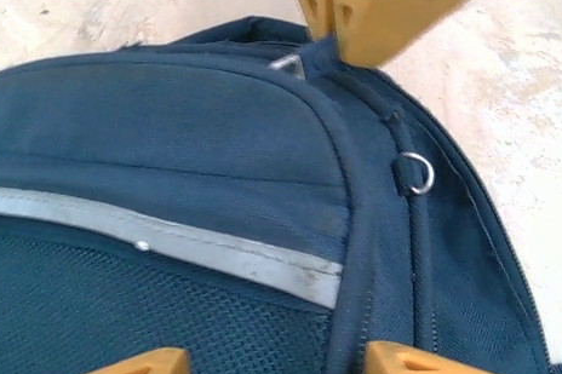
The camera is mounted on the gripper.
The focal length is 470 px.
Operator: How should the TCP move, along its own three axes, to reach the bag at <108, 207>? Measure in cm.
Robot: 4.9 centimetres left, 0.6 centimetres up, 5.5 centimetres forward
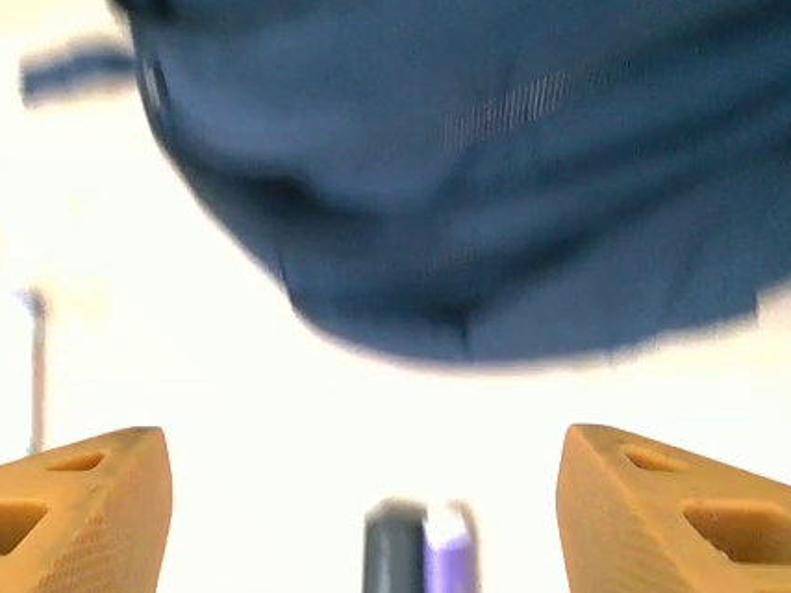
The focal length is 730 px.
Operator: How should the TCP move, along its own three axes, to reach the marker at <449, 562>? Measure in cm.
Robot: 2.7 centimetres right, 14.0 centimetres down, 8.9 centimetres forward
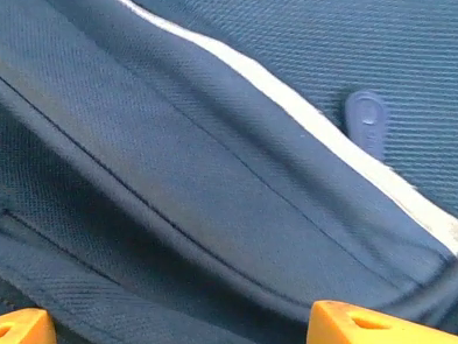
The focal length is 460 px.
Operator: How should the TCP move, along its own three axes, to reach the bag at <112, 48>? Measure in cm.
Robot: 1.8 centimetres left, 4.4 centimetres up, 5.6 centimetres forward
